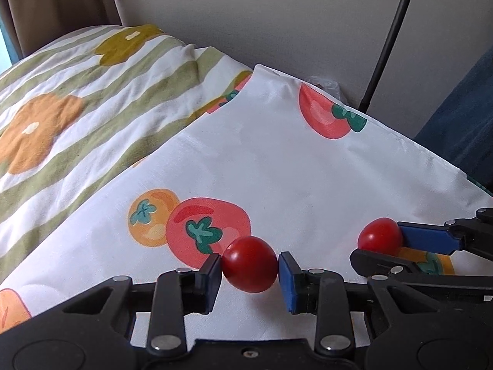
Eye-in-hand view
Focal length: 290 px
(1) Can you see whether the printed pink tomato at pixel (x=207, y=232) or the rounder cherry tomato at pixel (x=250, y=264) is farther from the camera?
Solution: the printed pink tomato
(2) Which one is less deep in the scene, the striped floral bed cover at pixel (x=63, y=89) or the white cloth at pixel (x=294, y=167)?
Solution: the white cloth
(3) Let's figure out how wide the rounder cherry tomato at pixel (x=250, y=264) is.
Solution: 3.1 cm
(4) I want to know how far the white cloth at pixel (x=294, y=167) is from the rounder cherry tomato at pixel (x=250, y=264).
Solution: 11.3 cm
